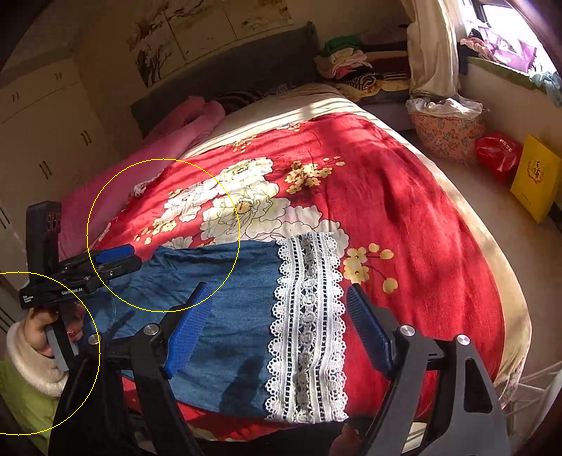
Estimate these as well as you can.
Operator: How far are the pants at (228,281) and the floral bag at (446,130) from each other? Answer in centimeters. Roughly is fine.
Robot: about 138cm
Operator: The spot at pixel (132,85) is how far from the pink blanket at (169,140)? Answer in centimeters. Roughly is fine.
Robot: about 196cm
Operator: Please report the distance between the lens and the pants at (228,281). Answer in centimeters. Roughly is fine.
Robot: about 25cm
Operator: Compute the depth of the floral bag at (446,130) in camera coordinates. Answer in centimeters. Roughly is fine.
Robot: about 87cm
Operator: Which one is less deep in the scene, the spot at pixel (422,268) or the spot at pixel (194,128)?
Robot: the spot at pixel (422,268)
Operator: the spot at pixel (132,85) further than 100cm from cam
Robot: yep
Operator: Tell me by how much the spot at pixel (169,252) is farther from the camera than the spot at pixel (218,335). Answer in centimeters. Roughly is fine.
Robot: about 12cm
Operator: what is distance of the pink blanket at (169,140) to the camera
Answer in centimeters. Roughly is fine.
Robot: about 90cm
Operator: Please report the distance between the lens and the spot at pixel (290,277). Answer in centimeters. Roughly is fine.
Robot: about 23cm
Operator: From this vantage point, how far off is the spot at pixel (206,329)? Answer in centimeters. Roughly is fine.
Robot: about 21cm
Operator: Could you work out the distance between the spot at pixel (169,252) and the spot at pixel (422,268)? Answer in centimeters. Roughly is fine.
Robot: about 36cm
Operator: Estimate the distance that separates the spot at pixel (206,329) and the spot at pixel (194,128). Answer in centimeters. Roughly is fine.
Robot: about 112cm
